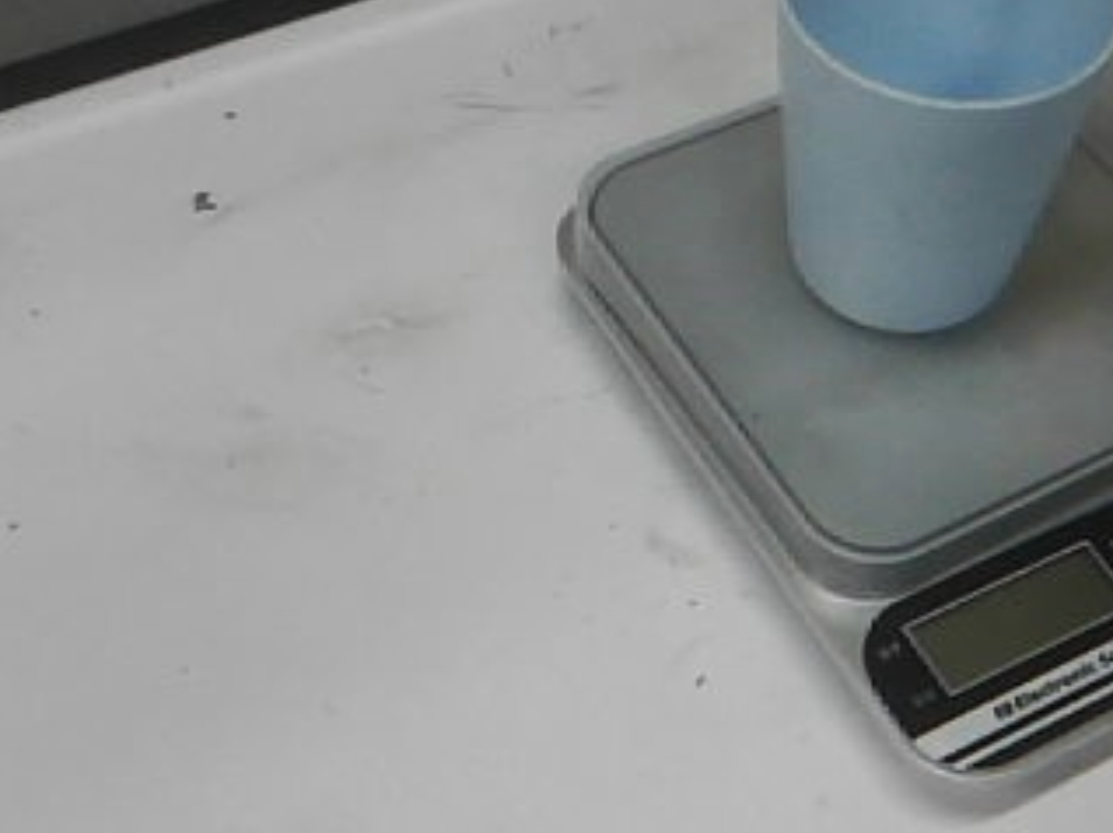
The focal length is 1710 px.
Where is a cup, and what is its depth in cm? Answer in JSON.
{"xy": [946, 5], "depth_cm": 40.9}
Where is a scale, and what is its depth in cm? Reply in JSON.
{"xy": [1055, 519], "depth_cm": 41.8}
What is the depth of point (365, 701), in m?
0.406
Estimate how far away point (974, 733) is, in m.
0.388
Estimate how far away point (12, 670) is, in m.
0.405
